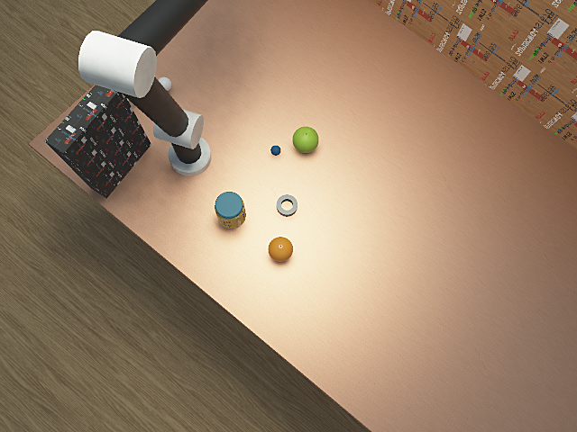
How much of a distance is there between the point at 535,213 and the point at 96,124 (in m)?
1.16

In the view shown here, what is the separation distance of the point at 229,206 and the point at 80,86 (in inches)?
50.41

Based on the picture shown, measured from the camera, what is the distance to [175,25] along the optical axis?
3.197 feet

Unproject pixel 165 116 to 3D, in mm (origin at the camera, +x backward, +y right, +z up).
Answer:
(-1105, -252, 205)

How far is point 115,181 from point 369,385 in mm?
842

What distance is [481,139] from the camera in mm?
1513

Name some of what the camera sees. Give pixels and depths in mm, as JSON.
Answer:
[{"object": "box", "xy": [100, 139], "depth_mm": 1243}, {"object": "jar", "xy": [230, 210], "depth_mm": 1325}]

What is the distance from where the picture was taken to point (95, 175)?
131.4 centimetres

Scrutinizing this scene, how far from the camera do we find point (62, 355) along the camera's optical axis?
76.58 inches

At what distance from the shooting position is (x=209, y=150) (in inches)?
56.93

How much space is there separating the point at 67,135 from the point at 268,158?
0.52 meters

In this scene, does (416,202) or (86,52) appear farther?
(416,202)

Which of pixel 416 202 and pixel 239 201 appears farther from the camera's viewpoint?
pixel 416 202

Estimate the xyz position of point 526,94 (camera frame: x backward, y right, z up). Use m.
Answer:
(-1.483, 0.687, 0.351)

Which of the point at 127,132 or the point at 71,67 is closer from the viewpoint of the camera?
the point at 127,132

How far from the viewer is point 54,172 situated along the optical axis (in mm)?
2145

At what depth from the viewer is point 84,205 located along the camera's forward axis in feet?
6.92

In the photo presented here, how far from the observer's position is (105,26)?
234.5 cm
